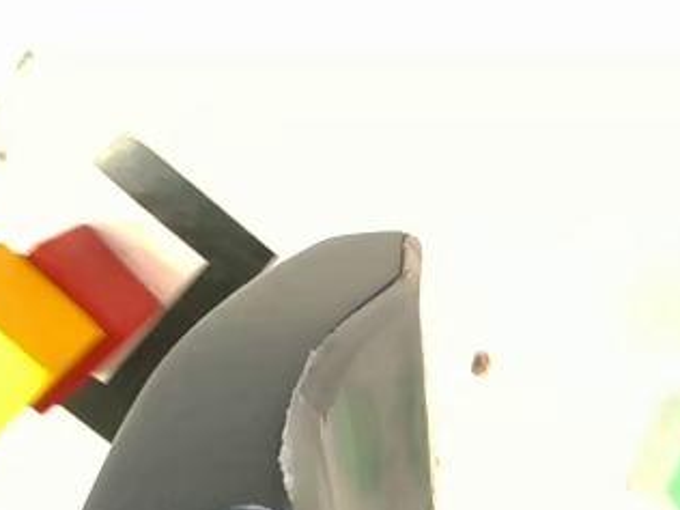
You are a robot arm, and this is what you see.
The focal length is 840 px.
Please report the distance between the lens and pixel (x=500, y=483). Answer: The depth is 30.6 centimetres.
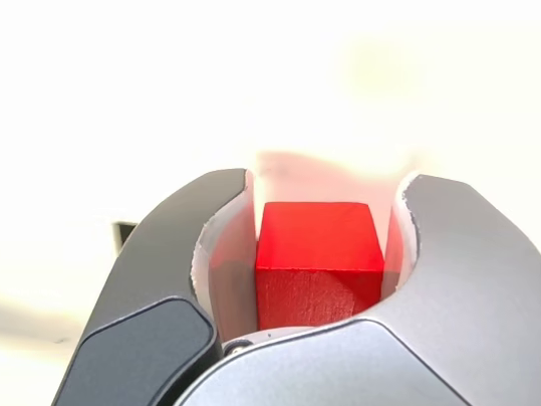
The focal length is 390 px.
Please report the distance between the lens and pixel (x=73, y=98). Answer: The depth is 17.5 centimetres.
